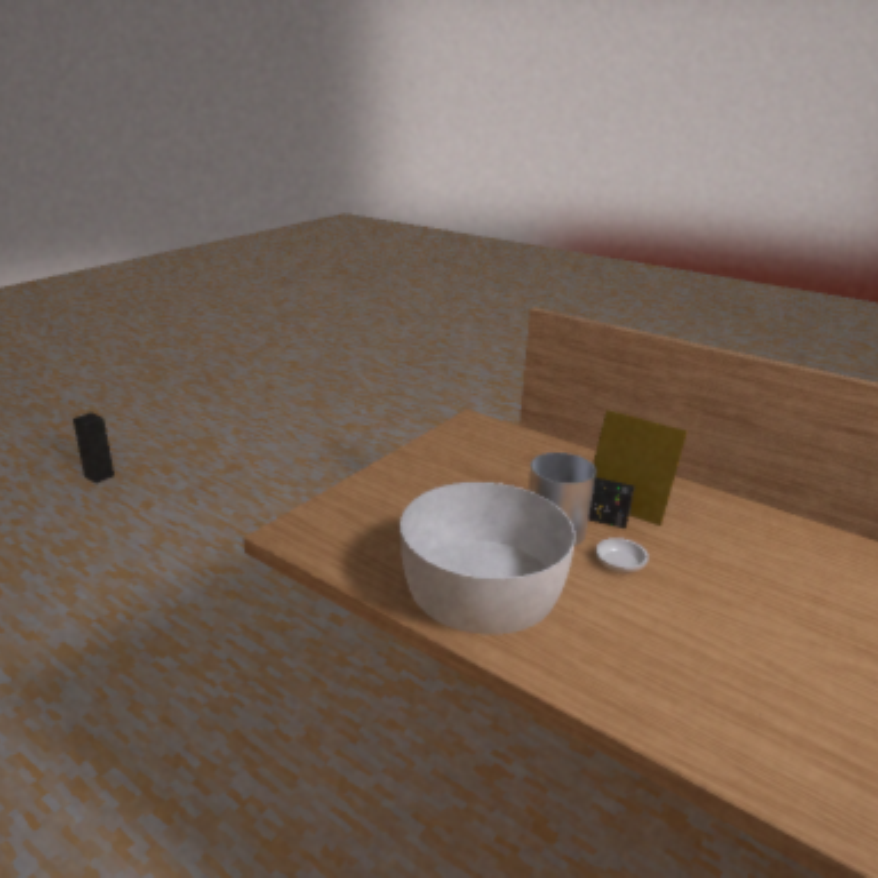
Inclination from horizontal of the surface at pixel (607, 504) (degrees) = 90°
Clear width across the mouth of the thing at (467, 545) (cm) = 21cm
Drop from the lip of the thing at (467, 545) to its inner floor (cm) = 9cm
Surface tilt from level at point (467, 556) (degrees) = 0°
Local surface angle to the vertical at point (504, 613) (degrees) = 10°
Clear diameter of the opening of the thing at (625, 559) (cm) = 6cm
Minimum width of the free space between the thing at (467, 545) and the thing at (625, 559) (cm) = 6cm
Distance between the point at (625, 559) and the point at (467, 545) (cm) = 22cm
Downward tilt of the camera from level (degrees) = 27°
